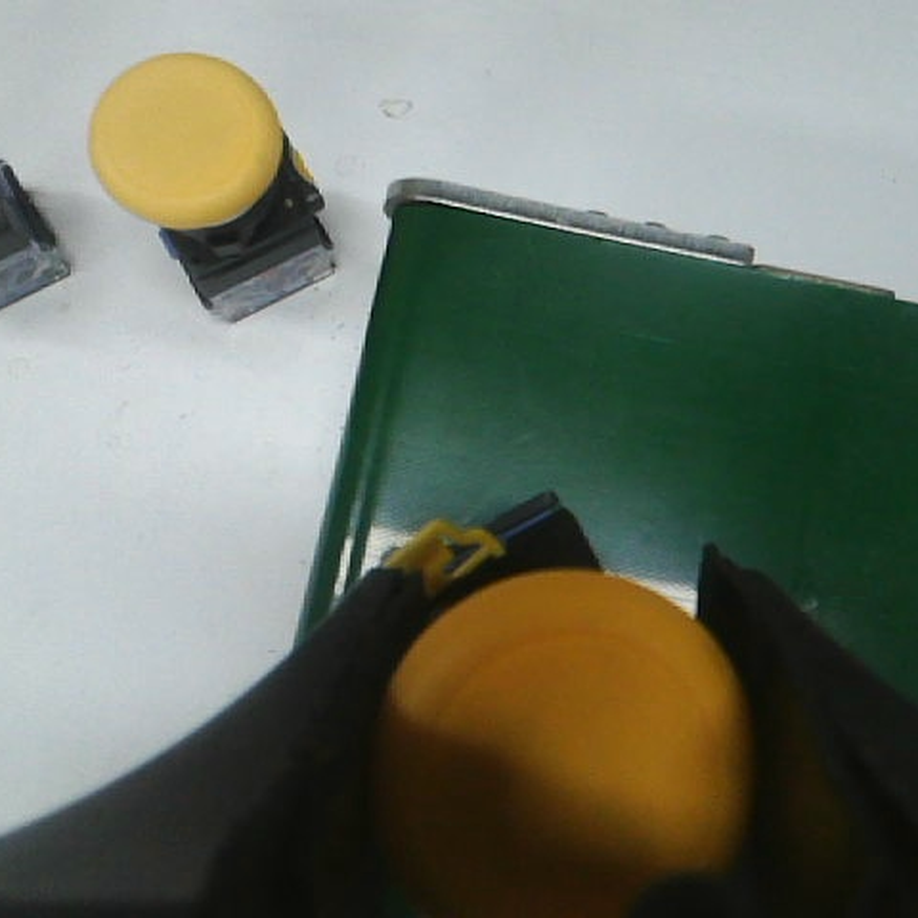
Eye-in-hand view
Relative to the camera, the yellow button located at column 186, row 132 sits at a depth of 8 inches.
